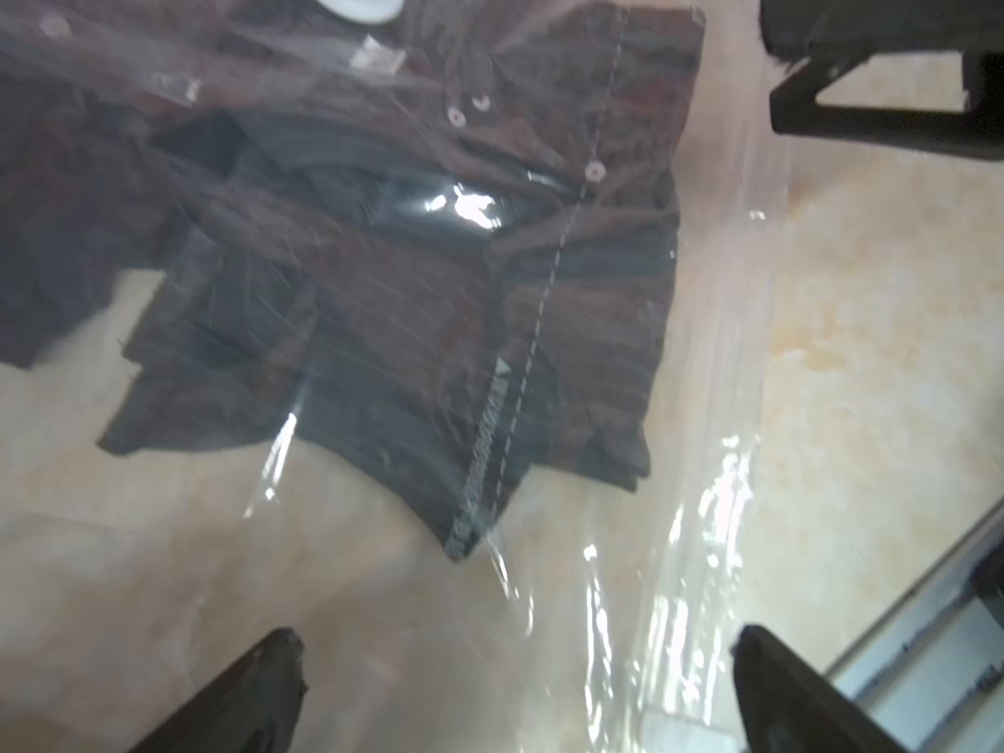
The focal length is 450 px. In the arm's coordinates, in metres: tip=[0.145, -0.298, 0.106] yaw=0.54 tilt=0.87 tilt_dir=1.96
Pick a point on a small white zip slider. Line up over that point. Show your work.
Small white zip slider: pixel (687, 736)
Where the gripper would land: (472, 623)
Error right in the image: about 0.089 m
Error up in the image: about -0.040 m
Image right, in the arm's axes = (cos(yaw), sin(yaw)) = (cos(0.54), sin(0.54)) = (0.858, 0.514)
Image up, in the arm's axes = (-sin(yaw), cos(yaw)) = (-0.514, 0.858)
Move = error right * image right + error up * image up = 0.089 * (0.858, 0.514) + (-0.040) * (-0.514, 0.858) = (0.097, 0.011) m
Goal = tip + move = (0.145, -0.298) + (0.097, 0.011) = (0.242, -0.287) m
Length of the move = sqrt(0.097^2 + 0.011^2) = 0.098 m
Lined up to begin with (within 0.02 m)? 0.098 >= 0.02, so no
